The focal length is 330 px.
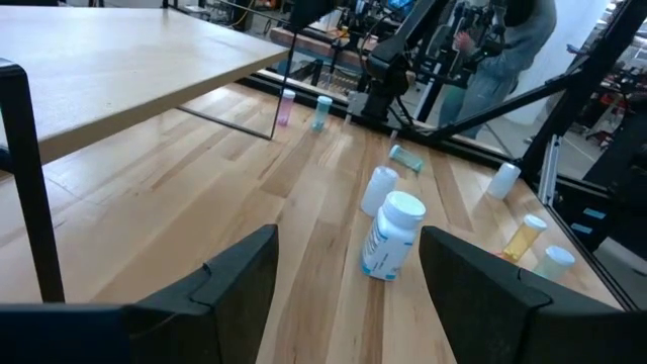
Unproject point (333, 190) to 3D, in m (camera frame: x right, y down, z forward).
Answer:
(0.010, 0.008, 0.462)

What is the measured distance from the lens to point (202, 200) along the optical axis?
365mm

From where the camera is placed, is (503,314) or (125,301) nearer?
(503,314)

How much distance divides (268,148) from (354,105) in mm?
314

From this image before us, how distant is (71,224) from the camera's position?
287mm

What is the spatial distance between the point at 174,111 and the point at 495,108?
0.62m

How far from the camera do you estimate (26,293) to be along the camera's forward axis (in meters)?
0.23

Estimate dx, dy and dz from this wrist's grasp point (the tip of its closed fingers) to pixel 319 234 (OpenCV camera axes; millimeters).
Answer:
(-17, 37, 264)

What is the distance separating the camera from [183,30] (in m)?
0.37

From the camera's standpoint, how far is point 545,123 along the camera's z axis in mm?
687

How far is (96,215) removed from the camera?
30.4cm

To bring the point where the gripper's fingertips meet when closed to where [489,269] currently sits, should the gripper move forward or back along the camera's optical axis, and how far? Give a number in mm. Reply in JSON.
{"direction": "back", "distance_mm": 36}

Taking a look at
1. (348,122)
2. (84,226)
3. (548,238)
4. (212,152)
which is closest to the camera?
(84,226)

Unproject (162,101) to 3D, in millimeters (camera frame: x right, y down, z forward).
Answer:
(-104, -53, 208)

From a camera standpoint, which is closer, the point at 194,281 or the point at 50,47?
the point at 194,281

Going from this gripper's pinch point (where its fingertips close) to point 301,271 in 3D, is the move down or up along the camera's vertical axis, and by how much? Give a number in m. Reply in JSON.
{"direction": "down", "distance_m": 0.065}

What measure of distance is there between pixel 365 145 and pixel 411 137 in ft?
0.51

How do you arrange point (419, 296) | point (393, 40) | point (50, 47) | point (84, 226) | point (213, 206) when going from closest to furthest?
point (50, 47)
point (84, 226)
point (419, 296)
point (213, 206)
point (393, 40)

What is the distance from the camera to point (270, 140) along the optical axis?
54.0 centimetres

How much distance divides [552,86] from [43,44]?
77.5 centimetres

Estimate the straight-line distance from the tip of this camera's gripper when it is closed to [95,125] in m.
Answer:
0.14

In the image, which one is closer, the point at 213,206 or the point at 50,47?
the point at 50,47

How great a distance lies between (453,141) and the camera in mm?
753

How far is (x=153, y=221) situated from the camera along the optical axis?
318 millimetres

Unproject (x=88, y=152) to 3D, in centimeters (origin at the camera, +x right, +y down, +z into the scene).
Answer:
(-27.9, -3.8, 38.1)

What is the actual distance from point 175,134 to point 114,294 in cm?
27.8

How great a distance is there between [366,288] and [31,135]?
278 millimetres
